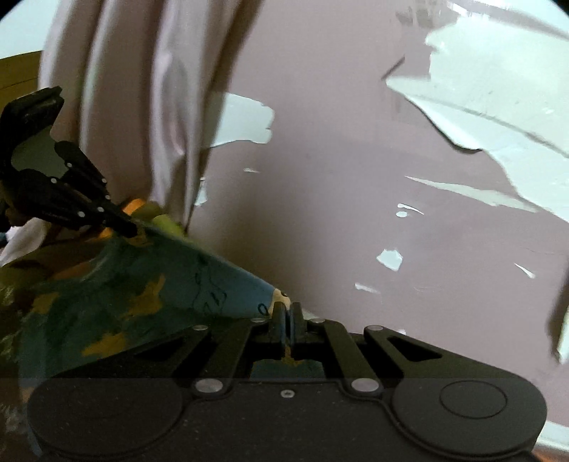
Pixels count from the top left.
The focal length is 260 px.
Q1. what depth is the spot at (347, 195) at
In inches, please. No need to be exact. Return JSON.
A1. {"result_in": 11}

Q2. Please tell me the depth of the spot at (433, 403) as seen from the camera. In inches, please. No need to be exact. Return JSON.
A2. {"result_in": 2}

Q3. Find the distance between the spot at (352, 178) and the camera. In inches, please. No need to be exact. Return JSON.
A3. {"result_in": 11}

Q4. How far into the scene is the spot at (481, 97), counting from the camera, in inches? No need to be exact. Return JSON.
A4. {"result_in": 7}

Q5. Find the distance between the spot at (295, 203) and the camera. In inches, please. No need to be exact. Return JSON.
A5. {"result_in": 13}

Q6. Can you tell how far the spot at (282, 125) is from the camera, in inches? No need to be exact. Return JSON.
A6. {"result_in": 12}

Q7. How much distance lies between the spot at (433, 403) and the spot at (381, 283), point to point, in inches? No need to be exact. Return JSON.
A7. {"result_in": 10}

